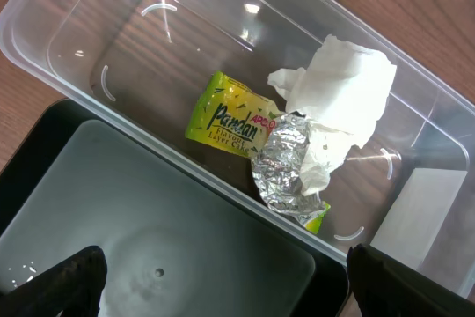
Moving the yellow-green wrapper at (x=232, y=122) horizontally to reach the white napkin at (x=336, y=92): right or left?
Right.
I'm curious, is the yellow-green wrapper narrower than 3 centimeters? True or false?
False.
